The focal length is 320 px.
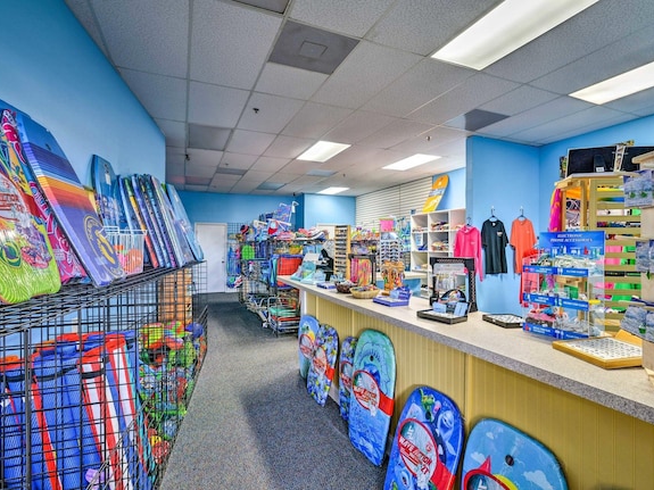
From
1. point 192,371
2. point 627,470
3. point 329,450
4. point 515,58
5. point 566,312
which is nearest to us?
point 627,470

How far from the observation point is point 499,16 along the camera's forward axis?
7.66 ft

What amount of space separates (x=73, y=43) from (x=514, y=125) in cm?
493

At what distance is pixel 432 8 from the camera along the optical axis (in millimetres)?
2190

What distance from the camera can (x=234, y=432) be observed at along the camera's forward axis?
2.57 meters

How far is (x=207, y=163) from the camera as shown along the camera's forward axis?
6.60 metres

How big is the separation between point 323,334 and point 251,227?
4.96 meters

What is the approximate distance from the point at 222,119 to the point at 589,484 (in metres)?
4.65

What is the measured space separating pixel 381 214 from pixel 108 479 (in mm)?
8738

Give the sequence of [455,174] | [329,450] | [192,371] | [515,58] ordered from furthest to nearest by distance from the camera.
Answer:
1. [455,174]
2. [192,371]
3. [515,58]
4. [329,450]

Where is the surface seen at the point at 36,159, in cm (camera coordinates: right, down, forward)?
(-122, -36, 135)

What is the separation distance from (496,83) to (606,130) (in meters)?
2.50

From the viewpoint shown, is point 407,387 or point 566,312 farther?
point 407,387

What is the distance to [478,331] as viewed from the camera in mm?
1541

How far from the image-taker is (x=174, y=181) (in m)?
8.52

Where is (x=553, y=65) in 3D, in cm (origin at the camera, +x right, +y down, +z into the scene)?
(210, -166, 292)

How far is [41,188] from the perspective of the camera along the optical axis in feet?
4.18

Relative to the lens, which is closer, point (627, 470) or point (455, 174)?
point (627, 470)

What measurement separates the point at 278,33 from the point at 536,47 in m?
2.13

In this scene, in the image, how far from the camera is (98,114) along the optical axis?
2610mm

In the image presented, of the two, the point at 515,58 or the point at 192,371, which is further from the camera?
the point at 192,371

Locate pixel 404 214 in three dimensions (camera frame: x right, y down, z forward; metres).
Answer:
(2.07, -0.82, 8.46)

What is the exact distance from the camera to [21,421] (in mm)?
1315
